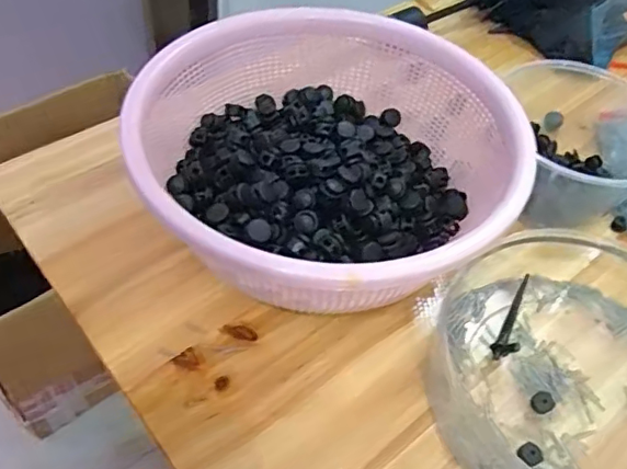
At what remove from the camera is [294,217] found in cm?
42.7

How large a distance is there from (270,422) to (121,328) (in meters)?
0.124

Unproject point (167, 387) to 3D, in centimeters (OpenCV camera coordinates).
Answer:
(-9.5, 10.0, 39.9)

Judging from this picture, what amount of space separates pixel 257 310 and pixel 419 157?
19.2cm

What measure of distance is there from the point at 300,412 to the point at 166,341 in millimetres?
105

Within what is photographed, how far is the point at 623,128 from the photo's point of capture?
56.6 centimetres

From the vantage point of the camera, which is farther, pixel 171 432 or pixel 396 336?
pixel 396 336

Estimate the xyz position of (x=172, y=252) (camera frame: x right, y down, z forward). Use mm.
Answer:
(-108, 14, 468)

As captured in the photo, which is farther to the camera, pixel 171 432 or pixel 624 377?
pixel 624 377

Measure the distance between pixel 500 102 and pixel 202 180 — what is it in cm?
22.5

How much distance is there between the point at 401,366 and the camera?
16.57 inches

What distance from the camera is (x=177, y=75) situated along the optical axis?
1.575 feet

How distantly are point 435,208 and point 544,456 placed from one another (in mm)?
191

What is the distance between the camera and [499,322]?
446 millimetres

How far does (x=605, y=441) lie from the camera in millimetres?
394

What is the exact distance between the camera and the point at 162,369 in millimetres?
407

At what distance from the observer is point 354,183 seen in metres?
0.443

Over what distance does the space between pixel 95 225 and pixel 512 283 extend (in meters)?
0.328

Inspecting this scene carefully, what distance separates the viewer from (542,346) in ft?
1.423

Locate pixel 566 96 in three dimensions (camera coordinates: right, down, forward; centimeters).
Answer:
(26.7, -14.5, 64.8)
